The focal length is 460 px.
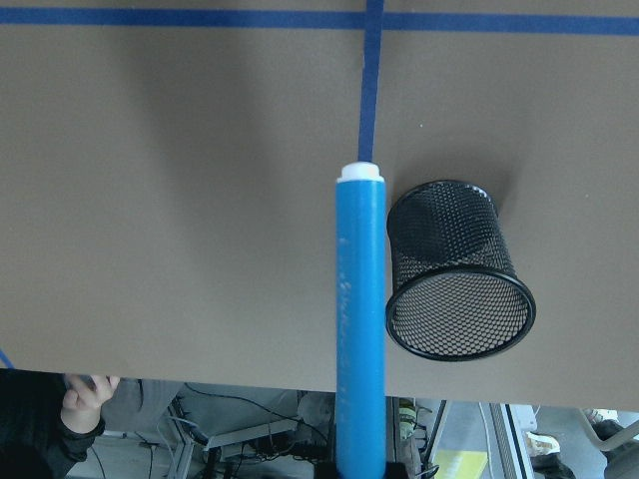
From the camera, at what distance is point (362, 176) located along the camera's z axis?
0.114 meters

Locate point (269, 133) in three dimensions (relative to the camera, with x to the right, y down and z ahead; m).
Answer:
(-0.036, -0.074, 0.326)

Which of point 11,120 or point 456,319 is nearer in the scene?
point 456,319

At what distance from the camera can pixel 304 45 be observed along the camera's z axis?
11.04 inches

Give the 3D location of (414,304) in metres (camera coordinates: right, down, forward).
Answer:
(0.064, 0.045, 0.312)

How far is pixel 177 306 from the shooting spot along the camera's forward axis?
1.599ft

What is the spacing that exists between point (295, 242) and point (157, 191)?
122mm

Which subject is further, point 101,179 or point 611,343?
point 611,343

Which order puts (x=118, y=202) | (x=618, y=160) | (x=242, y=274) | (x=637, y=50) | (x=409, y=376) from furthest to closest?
(x=409, y=376)
(x=242, y=274)
(x=118, y=202)
(x=618, y=160)
(x=637, y=50)

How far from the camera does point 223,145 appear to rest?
337mm

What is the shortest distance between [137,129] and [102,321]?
0.278m

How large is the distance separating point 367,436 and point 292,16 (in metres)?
0.237

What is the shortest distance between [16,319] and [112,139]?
32.3cm

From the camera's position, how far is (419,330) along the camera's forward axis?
1.017ft

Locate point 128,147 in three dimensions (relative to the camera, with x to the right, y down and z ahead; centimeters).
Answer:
(-14.4, -6.8, 34.7)

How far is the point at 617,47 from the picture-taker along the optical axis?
0.263 meters

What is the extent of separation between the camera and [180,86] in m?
0.307

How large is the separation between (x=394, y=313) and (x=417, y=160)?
0.363 ft

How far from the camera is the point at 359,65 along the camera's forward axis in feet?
0.936

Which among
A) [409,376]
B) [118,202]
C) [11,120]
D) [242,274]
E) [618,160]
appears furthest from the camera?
[409,376]

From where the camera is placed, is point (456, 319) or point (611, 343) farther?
point (611, 343)

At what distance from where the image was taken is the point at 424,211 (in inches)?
12.37

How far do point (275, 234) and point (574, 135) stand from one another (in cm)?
23.6
